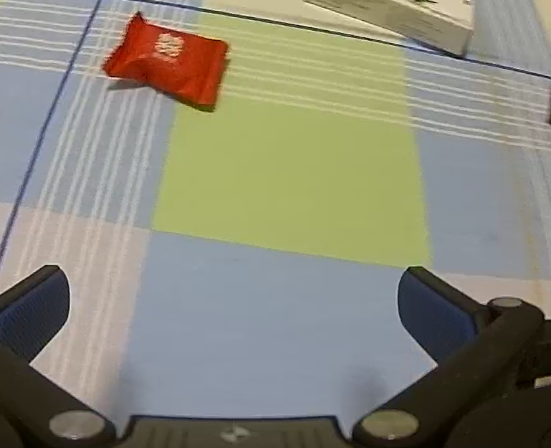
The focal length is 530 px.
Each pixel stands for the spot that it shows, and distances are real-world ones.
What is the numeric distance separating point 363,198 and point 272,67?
0.11 meters

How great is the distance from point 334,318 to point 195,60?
0.16 metres

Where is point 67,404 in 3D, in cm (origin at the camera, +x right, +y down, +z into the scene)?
(-2.8, 2.6, 6.7)

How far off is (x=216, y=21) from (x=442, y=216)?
19.6 centimetres

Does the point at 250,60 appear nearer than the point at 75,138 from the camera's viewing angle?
No

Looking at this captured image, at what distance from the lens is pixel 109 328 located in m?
0.24

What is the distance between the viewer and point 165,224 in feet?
0.88

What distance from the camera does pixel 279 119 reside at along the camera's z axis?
0.31 m

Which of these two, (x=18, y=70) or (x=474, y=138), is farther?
(x=474, y=138)

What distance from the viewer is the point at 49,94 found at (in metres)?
0.29

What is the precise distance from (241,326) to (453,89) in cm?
22.3

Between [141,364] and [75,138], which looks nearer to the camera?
[141,364]

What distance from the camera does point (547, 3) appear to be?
430 millimetres

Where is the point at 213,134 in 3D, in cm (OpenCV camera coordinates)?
(-3.5, -5.1, 30.0)

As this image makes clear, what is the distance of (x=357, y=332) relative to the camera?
259 millimetres

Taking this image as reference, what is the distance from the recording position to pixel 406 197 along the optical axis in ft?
0.99

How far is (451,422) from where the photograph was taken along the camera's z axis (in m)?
0.07

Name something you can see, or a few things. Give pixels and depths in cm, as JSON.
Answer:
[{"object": "white carton", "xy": [387, 11], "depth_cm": 35.5}, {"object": "red packet", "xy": [168, 57], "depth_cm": 29.2}, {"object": "counter", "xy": [293, 188], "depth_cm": 29.2}]
